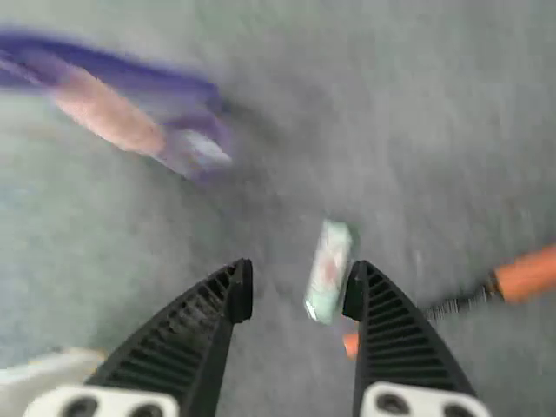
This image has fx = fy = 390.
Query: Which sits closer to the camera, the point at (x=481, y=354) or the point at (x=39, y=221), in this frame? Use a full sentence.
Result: Comparing how far the point at (x=481, y=354) and the point at (x=39, y=221) are from the camera, the nearer is the point at (x=481, y=354).
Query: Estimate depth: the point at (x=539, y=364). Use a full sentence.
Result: The point at (x=539, y=364) is at a depth of 0.225m.
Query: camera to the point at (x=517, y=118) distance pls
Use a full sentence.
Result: The distance between the lens and the point at (x=517, y=118) is 0.247m.
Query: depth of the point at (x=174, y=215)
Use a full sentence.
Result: The depth of the point at (x=174, y=215) is 0.294m.
